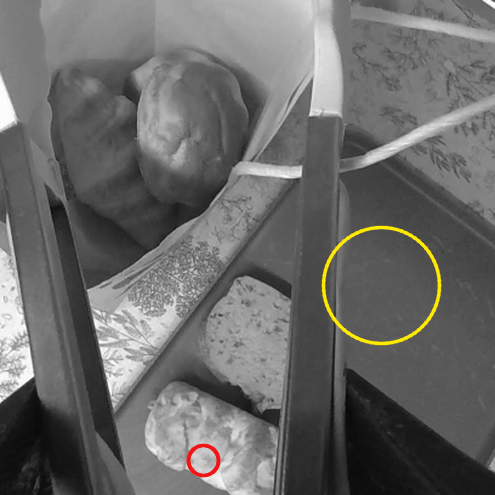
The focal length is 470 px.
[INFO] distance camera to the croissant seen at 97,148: 29.7 centimetres
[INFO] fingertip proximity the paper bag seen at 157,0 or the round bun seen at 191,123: The round bun
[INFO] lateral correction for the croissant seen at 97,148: Left
